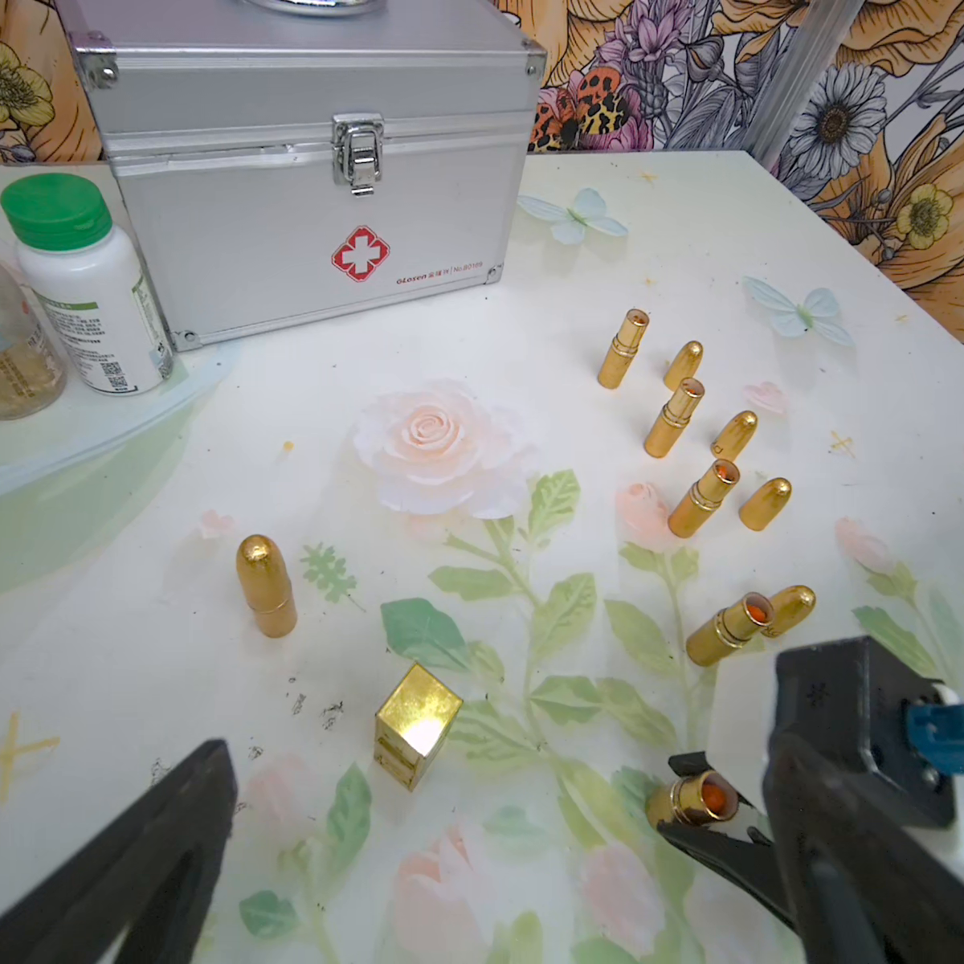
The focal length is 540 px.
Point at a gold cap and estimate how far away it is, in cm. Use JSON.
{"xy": [761, 507], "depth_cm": 35.7}
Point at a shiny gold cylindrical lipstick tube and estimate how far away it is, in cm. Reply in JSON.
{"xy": [745, 617], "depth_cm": 26.4}
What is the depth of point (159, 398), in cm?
33.6
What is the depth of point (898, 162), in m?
0.643
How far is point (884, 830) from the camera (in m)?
0.073
